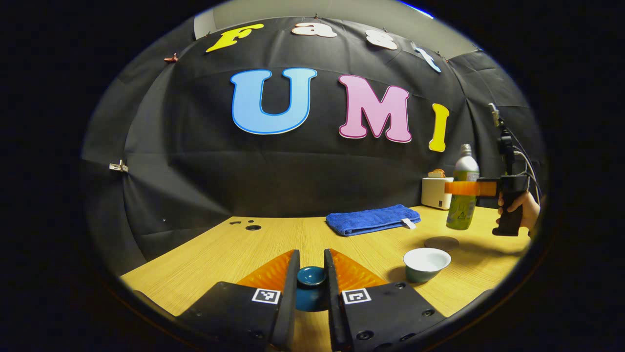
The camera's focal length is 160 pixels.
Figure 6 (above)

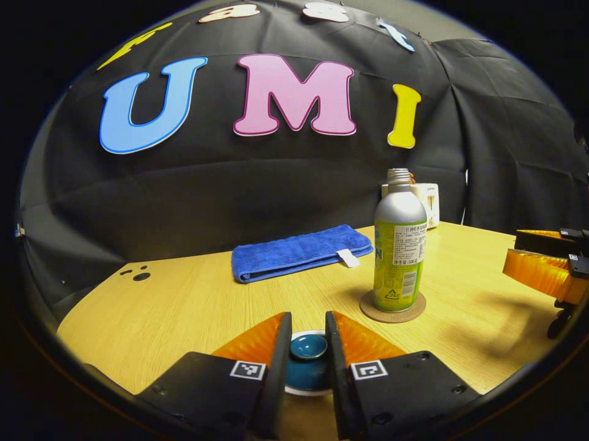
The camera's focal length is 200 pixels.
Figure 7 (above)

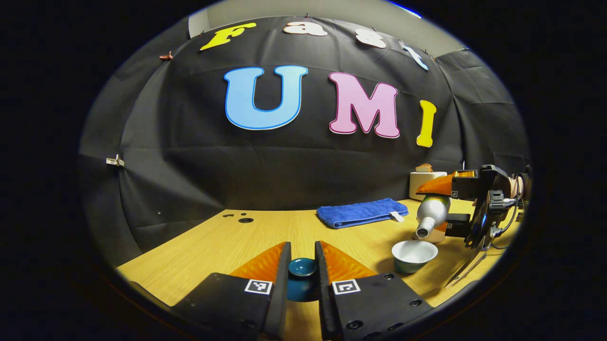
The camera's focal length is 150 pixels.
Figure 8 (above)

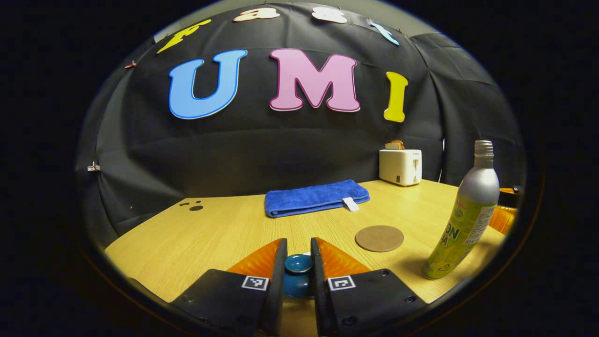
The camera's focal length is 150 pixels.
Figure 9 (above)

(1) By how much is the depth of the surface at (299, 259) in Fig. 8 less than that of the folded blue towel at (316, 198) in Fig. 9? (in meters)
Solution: 0.342m
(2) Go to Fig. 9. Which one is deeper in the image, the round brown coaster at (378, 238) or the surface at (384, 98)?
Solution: The surface at (384, 98)
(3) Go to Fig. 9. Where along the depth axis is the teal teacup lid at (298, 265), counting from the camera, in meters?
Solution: 0.096m
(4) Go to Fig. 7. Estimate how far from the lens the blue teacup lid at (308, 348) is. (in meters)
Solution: 0.094m
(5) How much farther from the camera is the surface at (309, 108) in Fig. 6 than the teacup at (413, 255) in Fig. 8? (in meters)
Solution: 0.345m
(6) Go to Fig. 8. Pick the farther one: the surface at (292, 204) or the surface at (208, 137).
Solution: The surface at (292, 204)
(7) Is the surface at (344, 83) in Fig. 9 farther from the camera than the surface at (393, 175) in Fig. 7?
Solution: Yes
